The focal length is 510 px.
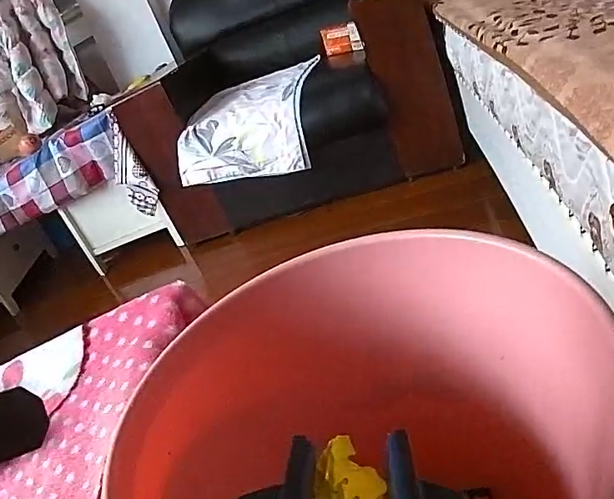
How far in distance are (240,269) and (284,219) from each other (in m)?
0.229

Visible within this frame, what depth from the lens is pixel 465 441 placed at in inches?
12.33

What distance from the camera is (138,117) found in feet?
4.577

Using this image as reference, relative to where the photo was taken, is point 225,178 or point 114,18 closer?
point 225,178

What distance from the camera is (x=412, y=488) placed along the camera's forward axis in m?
0.089

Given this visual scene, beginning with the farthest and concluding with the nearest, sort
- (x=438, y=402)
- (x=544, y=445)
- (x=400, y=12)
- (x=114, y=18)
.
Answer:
(x=114, y=18) → (x=400, y=12) → (x=438, y=402) → (x=544, y=445)

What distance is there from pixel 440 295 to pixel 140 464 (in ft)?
0.576

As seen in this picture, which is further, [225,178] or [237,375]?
[225,178]

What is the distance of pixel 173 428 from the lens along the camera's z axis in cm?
24.3

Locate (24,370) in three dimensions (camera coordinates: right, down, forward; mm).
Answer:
(-231, 90, 364)

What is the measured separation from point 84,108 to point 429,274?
1.896m

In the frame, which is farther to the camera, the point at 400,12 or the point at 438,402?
the point at 400,12

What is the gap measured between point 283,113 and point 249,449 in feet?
3.793

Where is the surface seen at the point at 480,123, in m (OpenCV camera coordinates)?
(0.394, -0.301, 1.120)

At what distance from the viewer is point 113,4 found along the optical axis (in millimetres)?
1795

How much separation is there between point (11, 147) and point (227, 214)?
39.27 inches

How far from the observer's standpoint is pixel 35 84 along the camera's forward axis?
161.6cm

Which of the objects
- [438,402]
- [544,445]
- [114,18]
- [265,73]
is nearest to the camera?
[544,445]

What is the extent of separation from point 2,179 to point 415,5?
55.51 inches

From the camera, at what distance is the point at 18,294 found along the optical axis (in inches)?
81.33

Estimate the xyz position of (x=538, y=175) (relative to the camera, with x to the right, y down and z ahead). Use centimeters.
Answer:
(34.5, -11.9, 71.8)

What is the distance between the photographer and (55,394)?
1.088 ft

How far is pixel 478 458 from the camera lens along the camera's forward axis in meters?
0.313
